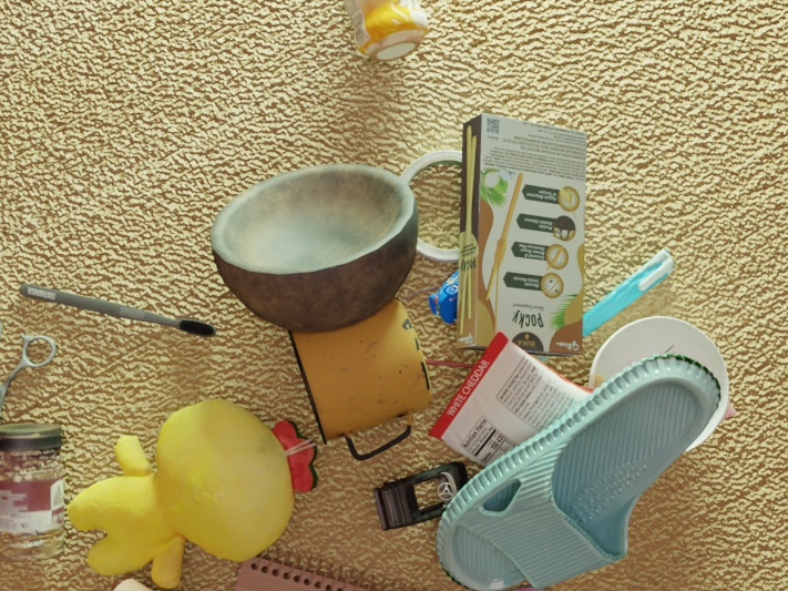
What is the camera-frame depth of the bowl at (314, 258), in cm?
79.8
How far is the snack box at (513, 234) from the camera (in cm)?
83.4
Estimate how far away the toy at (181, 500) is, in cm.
82.0
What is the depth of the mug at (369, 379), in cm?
81.4
